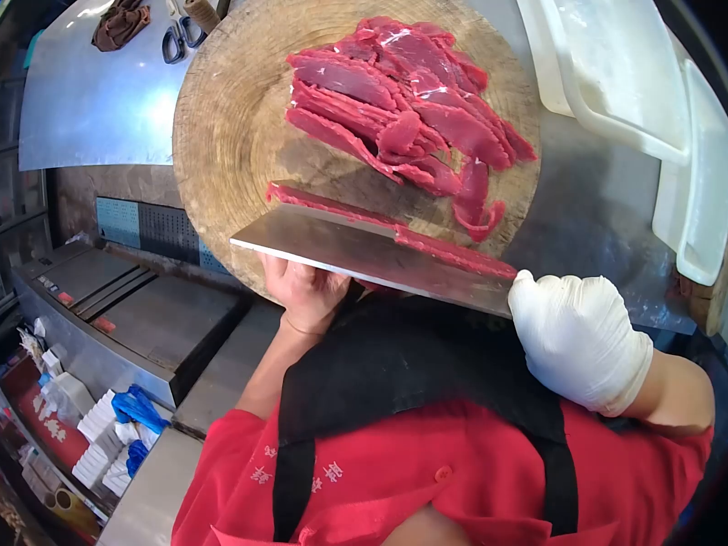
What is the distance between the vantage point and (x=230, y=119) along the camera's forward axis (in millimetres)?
241

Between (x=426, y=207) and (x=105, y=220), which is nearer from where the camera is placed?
(x=426, y=207)

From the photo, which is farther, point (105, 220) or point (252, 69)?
point (105, 220)

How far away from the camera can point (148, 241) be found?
1.301m

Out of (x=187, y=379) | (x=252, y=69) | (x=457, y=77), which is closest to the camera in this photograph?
(x=457, y=77)

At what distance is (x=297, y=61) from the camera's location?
0.201 m

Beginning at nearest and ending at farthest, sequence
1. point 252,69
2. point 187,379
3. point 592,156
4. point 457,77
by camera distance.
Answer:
point 457,77 < point 252,69 < point 592,156 < point 187,379

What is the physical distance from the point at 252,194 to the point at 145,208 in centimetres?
147.9

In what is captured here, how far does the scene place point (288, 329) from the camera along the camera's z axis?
0.288 meters

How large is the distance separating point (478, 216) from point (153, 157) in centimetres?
49.8

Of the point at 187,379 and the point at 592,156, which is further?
the point at 187,379

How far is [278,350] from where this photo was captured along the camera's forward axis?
0.949ft

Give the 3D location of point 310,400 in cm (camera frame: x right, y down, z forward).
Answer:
(-3.5, 8.8, 17.6)

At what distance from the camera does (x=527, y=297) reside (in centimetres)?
15.3

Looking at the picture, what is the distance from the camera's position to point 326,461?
146mm

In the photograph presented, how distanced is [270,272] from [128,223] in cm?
170.0

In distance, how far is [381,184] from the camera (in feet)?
0.869

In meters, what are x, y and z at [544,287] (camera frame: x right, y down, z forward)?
(0.118, 0.009, 0.155)

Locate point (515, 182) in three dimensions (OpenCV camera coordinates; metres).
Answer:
(0.157, -0.091, 0.246)

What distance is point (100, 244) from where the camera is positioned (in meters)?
1.280

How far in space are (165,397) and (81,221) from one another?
66.21 inches

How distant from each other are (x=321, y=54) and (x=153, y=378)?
0.909 meters

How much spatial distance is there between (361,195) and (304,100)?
4.28 inches
